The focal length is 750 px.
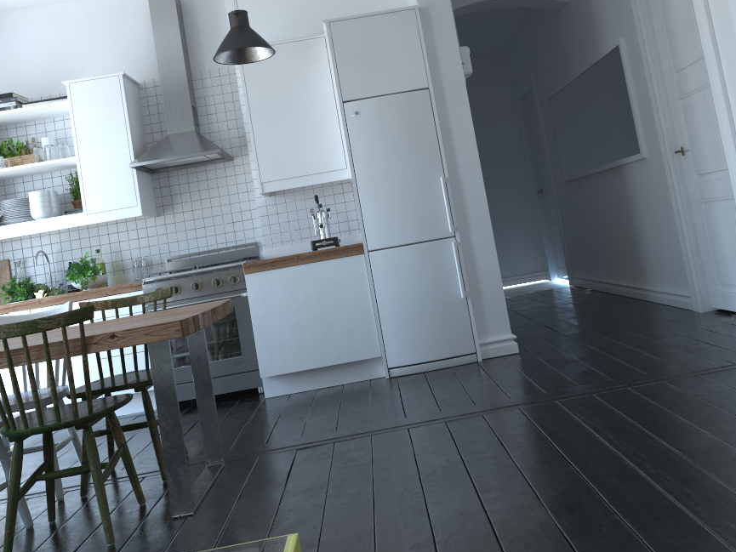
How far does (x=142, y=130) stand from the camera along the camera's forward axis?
18.4 ft

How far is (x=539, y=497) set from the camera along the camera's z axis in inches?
96.6

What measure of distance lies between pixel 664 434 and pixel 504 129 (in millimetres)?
7340

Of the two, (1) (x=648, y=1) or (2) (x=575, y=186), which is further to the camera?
(2) (x=575, y=186)

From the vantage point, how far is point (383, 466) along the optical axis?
307 cm

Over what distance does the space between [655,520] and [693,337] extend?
8.53 feet

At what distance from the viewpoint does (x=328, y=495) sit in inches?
112

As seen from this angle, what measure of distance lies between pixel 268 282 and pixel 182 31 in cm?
214

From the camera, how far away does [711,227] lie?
494 cm

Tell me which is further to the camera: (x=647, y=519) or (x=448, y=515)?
(x=448, y=515)

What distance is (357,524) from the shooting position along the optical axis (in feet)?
8.24

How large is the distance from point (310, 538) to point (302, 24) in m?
4.07

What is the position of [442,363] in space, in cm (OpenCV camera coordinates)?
(47, 55, 489)

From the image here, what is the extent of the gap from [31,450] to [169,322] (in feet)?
4.49

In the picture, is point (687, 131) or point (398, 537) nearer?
point (398, 537)

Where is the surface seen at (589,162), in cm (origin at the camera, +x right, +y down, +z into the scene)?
(210, -107, 698)

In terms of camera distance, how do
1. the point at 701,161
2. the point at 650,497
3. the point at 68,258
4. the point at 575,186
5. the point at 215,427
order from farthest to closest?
the point at 575,186
the point at 68,258
the point at 701,161
the point at 215,427
the point at 650,497

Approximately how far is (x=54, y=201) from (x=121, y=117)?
82 cm

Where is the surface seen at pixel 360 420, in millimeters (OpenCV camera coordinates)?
(-37, 718, 3905)

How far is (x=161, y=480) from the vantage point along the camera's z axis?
11.4 feet

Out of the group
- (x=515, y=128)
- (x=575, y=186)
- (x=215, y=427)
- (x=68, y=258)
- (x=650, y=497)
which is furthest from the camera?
(x=515, y=128)

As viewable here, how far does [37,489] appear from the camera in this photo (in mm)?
3703

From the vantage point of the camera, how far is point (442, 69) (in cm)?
489
